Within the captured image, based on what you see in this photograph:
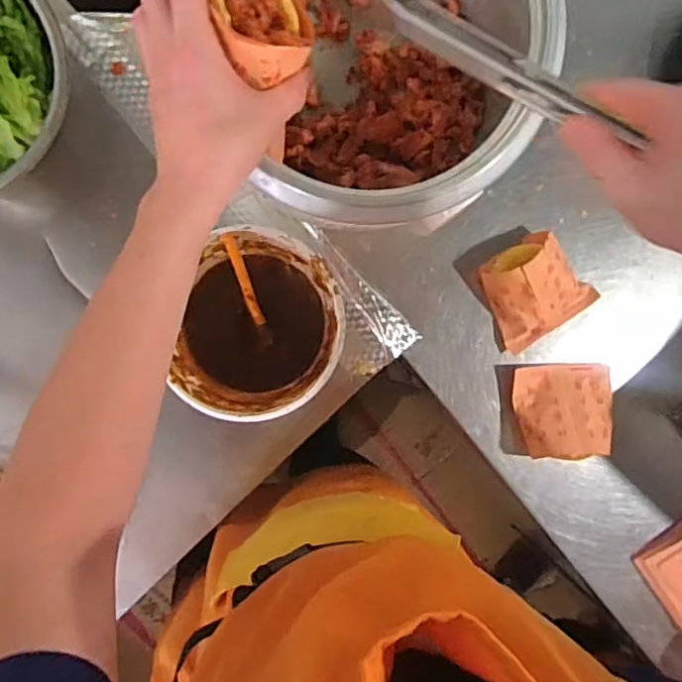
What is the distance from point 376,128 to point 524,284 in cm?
25.1

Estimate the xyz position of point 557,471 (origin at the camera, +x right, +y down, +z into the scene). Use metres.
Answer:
(0.278, 0.168, 0.768)

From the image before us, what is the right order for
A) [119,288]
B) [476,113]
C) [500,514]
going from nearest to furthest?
[119,288]
[476,113]
[500,514]

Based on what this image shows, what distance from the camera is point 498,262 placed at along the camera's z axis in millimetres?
728

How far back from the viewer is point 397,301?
2.442 ft

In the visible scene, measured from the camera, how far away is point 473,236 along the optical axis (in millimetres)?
758

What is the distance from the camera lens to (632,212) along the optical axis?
35.1 cm

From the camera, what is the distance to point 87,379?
359 mm

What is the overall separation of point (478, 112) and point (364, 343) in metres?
0.292

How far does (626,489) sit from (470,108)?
1.734 feet

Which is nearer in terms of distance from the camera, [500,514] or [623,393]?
[623,393]

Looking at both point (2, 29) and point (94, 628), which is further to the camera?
point (2, 29)

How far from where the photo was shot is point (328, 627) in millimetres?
359

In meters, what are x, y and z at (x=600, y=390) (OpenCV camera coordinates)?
(0.326, 0.062, 0.750)

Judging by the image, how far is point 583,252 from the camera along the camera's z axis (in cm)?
77.7

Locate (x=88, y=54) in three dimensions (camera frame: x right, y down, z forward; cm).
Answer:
(-29.5, -33.5, 69.8)

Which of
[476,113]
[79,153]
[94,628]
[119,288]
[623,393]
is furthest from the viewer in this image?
[623,393]

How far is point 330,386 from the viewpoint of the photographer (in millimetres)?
739

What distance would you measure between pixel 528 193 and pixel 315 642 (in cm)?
60.1

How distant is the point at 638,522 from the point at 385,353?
0.407 meters

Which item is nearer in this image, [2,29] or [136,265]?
[136,265]

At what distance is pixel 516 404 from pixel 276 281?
335 millimetres

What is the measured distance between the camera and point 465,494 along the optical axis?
4.916ft
